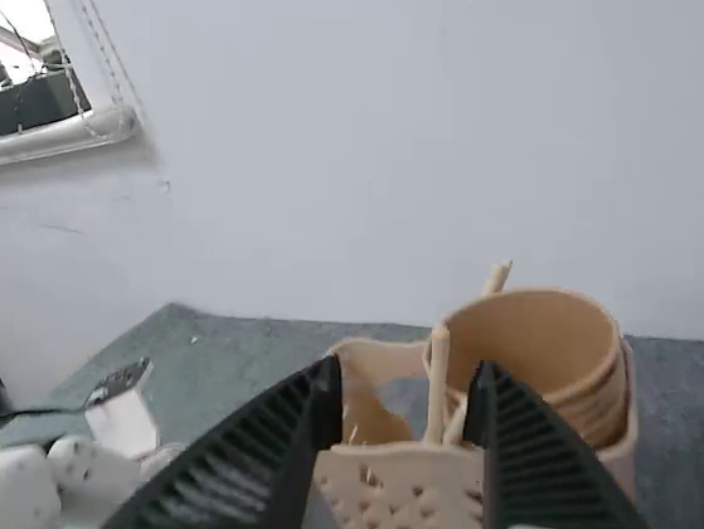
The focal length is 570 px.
Between the surface at (x=271, y=149) and the plain white wall near (x=409, y=122), the lens is nearest to the plain white wall near (x=409, y=122).
The surface at (x=275, y=273) appears at a camera distance of 26.4 in.
The estimated depth of the surface at (x=689, y=426) from the camera is 14.8 in.
Taking depth into account, the surface at (x=275, y=273) and the surface at (x=106, y=165) are 9.6 in apart.
Subtracting the depth of the surface at (x=93, y=496) from that of the surface at (x=131, y=106) gives 14.5 in.
Taking depth into account, the plain white wall near (x=409, y=122) and the surface at (x=689, y=426) are 12.3 in apart.
The range from the camera to the surface at (x=397, y=156) is 20.0 in.
The distance from the camera to the surface at (x=106, y=165) is 27.7 in.
